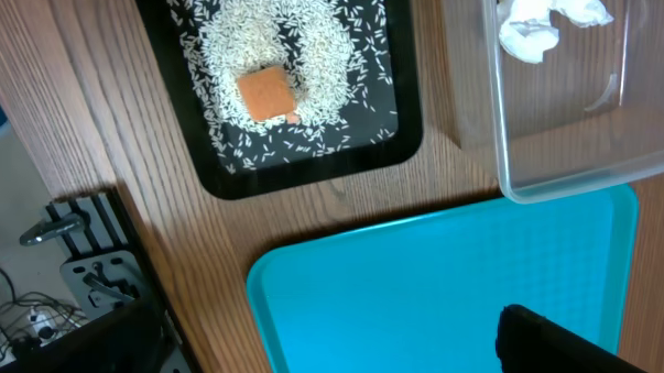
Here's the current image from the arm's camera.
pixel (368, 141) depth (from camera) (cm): 32.9
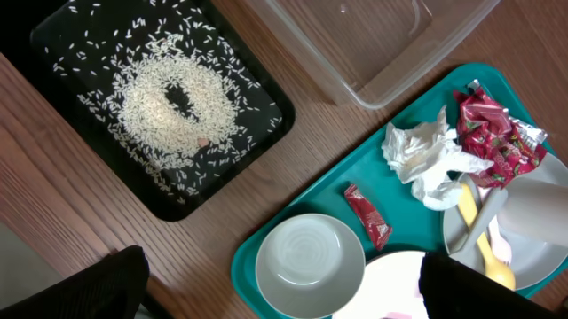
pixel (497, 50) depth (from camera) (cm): 35.7
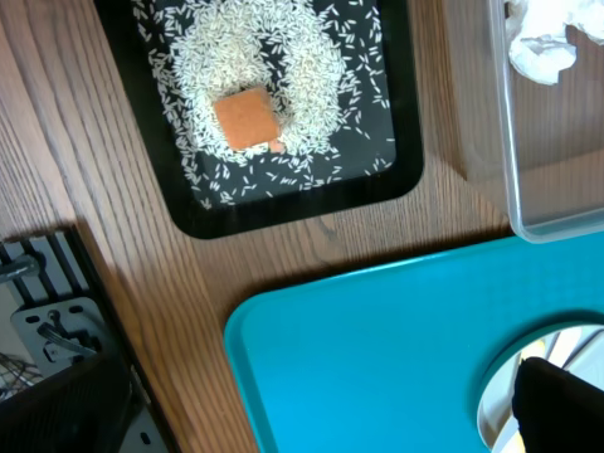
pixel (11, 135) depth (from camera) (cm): 30.9
